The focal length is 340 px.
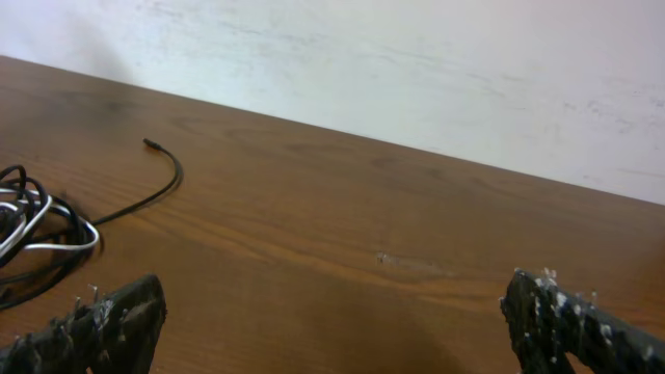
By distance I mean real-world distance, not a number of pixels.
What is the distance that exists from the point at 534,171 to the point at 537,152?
38 millimetres

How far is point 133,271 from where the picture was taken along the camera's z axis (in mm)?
288

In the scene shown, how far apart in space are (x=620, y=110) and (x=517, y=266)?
356mm

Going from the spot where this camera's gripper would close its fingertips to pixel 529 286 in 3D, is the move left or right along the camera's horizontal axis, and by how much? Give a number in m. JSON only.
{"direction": "right", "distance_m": 0.050}

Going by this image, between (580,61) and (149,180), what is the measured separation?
0.628 metres

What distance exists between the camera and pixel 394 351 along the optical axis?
0.872 feet

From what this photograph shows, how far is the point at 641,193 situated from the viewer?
1.925 feet

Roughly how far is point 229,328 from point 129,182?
0.765 ft

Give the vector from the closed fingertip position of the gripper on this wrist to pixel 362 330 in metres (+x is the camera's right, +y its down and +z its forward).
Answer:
(0.027, 0.085, 0.182)

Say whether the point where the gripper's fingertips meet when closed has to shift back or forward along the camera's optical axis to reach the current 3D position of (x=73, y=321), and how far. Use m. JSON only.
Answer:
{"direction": "back", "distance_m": 0.026}

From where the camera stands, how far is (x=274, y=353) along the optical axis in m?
0.248

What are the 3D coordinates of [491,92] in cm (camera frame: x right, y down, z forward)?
(26.3, -15.0, 54.3)

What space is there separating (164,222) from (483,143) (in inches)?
20.19

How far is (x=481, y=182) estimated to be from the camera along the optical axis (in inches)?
21.22

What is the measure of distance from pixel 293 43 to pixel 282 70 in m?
0.050

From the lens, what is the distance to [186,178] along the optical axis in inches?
16.33

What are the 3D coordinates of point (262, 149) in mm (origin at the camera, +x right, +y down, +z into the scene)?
(-101, -55, 512)

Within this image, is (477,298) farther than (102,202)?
No

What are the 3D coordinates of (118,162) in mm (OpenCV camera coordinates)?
(-264, -29, 421)

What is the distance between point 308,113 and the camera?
0.611m

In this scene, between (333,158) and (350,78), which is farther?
(350,78)

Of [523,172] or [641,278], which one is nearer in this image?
[641,278]

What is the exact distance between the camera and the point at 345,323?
28.0 cm

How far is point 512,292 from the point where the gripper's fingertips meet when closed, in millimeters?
51

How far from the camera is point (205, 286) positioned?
0.947ft

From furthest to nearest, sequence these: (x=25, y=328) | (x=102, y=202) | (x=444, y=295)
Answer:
1. (x=102, y=202)
2. (x=444, y=295)
3. (x=25, y=328)

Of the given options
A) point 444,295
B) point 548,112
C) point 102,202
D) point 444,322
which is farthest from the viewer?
point 548,112
